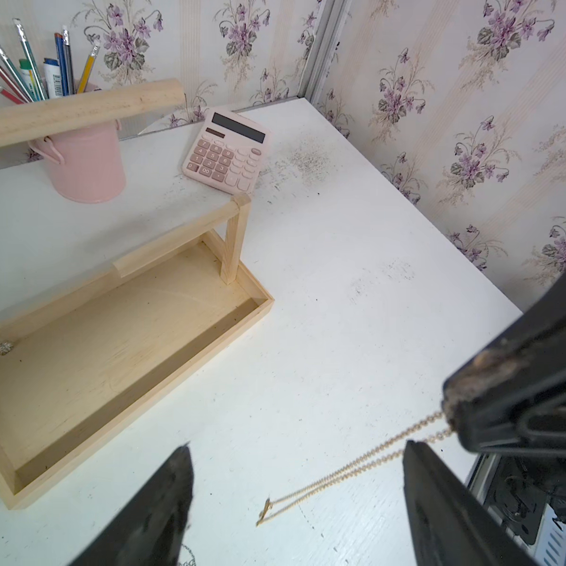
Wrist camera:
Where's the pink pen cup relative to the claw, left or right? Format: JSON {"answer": "left"}
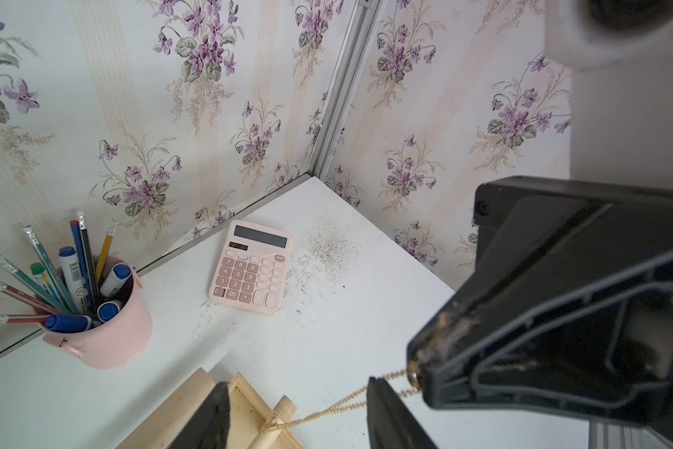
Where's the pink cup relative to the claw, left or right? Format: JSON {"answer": "left"}
